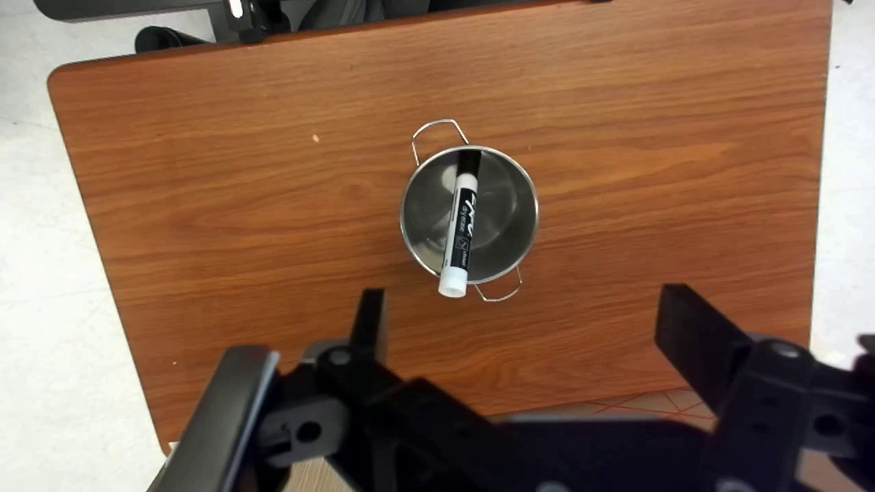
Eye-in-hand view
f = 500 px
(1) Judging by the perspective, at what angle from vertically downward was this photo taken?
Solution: 16°.
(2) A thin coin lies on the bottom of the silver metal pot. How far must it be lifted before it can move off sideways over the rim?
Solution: 3 in.
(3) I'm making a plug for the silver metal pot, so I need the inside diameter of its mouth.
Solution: 4 in.
